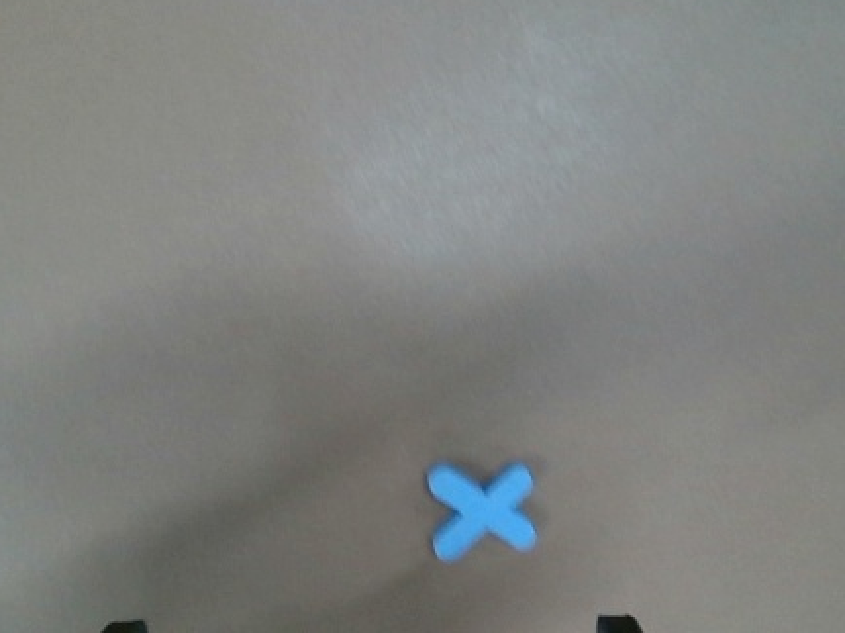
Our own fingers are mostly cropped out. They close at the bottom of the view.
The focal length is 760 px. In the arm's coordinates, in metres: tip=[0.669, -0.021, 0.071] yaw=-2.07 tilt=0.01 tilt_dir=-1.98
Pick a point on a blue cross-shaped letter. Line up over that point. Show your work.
Blue cross-shaped letter: at (485, 508)
Spot straight below the gripper: (385, 518)
Error right in the picture ≈ 0.031 m
Error up in the picture ≈ 0.004 m
Picture right, in the arm's axes = (cos(yaw), sin(yaw)) = (cos(-2.07), sin(-2.07)) = (-0.479, -0.878)
Picture up, in the arm's axes = (-sin(yaw), cos(yaw)) = (0.878, -0.479)
Move = error right · picture right + error up · picture up = 0.031 · (-0.479, -0.878) + 0.004 · (0.878, -0.479) = (-0.011, -0.029) m
Target = tip + move = (0.669, -0.021) + (-0.011, -0.029) = (0.658, -0.050) m
Distance to move = √((-0.011)² + (-0.029)²) = 0.031 m
Already lined up (within 0.02 m)? 0.031 ≥ 0.02, so no
